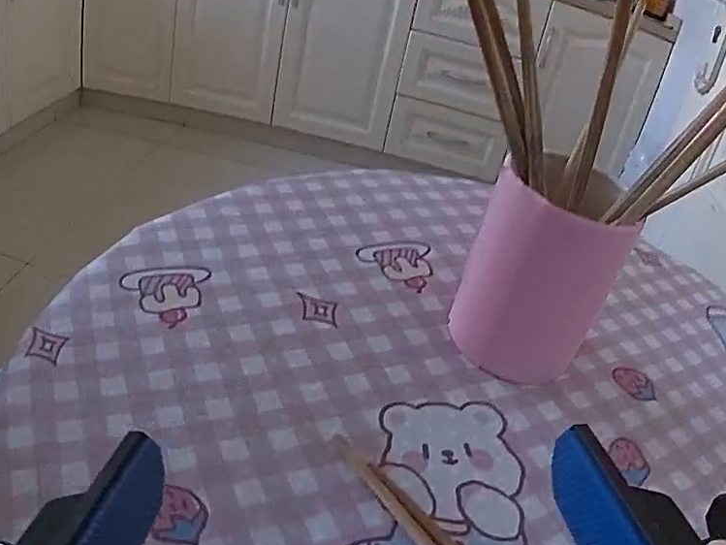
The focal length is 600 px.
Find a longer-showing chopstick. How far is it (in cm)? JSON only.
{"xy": [674, 193], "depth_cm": 26.2}
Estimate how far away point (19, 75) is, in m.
1.668
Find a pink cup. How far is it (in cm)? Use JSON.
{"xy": [539, 272], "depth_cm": 28.2}
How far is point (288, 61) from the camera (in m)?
1.890
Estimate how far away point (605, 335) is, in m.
0.373
